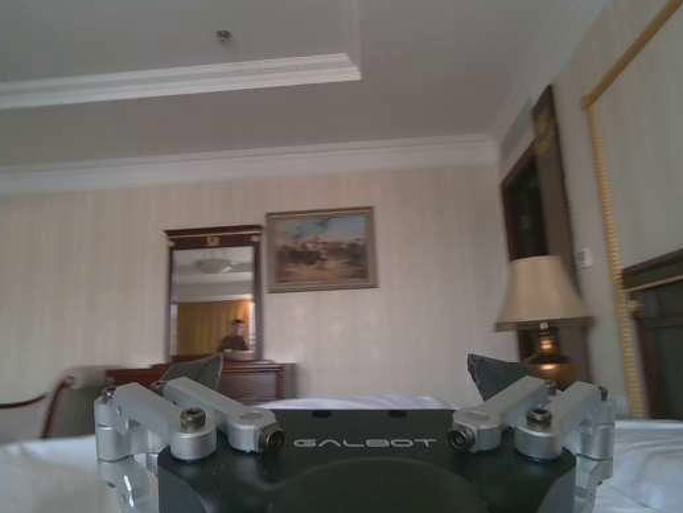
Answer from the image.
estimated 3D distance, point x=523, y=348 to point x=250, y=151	8 ft
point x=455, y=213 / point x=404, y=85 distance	4 ft
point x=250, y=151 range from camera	13 ft
